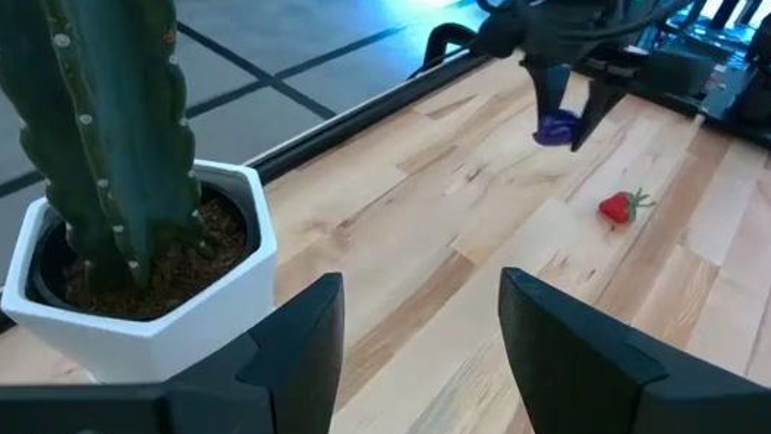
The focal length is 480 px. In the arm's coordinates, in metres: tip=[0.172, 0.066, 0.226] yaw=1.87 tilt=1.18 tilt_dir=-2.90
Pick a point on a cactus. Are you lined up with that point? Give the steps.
Cactus: at (93, 100)
Where the gripper would land if it went straight down: below the picture
Error right in the picture: about -0.115 m
Error up in the picture: about 0.088 m
Picture right, in the arm's axes = (cos(yaw), sin(yaw)) = (cos(1.87), sin(1.87)) = (-0.295, 0.956)
Picture up, in the arm's axes = (-sin(yaw), cos(yaw)) = (-0.956, -0.295)
Move = error right * picture right + error up * picture up = -0.115 * (-0.295, 0.956) + 0.088 * (-0.956, -0.295) = (-0.050, -0.136) m
Target = tip + move = (0.172, 0.066) + (-0.050, -0.136) = (0.122, -0.070) m
Distance to move = sqrt((-0.050)^2 + (-0.136)^2) = 0.145 m
Lined up (within 0.02 m)? 0.145 >= 0.02, so no
